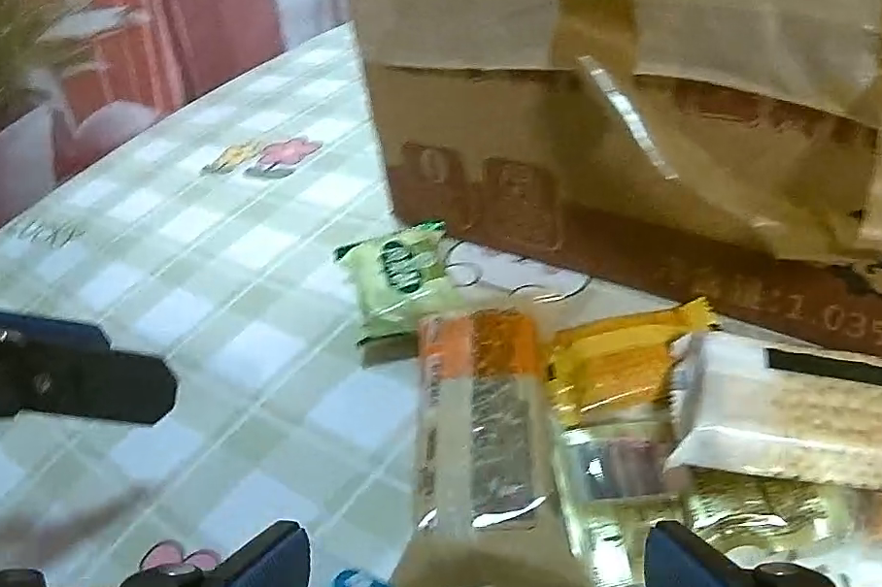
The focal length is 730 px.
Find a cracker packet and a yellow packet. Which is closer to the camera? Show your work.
Cracker packet: pixel (400, 280), depth: about 29.5 cm
Yellow packet: pixel (611, 364), depth: about 24.9 cm
Compare the depths: 24.9 < 29.5
Closer to the camera: yellow packet
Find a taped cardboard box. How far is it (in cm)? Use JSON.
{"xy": [757, 17], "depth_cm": 18.9}
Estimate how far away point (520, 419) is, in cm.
21.4
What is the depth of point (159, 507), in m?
0.241
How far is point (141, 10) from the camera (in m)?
0.522
